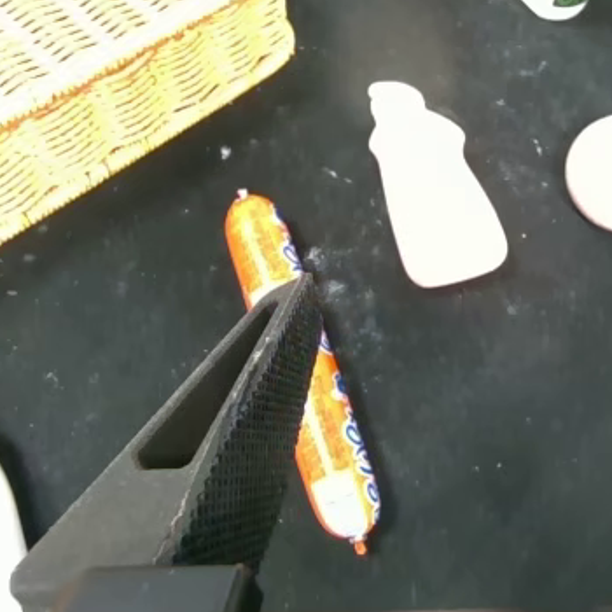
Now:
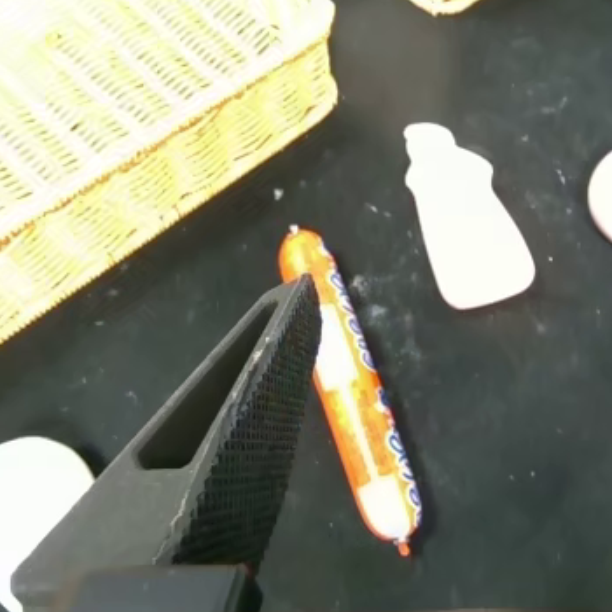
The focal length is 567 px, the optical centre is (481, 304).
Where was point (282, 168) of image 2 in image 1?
[230, 124]
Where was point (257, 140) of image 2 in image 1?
[201, 91]
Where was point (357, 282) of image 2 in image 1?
[313, 255]
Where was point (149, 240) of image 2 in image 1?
[73, 199]
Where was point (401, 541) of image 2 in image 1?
[357, 539]
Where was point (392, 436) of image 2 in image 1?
[349, 426]
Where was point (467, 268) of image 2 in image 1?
[436, 245]
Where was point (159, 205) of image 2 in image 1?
[85, 159]
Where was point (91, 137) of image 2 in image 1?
[0, 76]
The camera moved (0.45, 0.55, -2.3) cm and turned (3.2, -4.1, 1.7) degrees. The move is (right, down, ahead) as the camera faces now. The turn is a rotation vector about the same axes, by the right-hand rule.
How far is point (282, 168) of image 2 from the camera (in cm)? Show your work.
Match in image 1: (230, 124)
Lens distortion: small
Without the rotation = (230, 124) rotated by (-3.2, 4.1, -1.7) degrees = (276, 169)
Disparity in x = 276 − 282 = -6 px, too small to triangulate
Depth by eye ≈ 34.1 cm
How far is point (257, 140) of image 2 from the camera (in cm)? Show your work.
Match in image 1: (201, 91)
Lens distortion: small
Without the rotation = (201, 91) rotated by (-3.2, 4.1, -1.7) degrees = (249, 140)
Disparity in x = 249 − 257 = -8 px, too small to triangulate
Depth by eye ≈ 32.8 cm
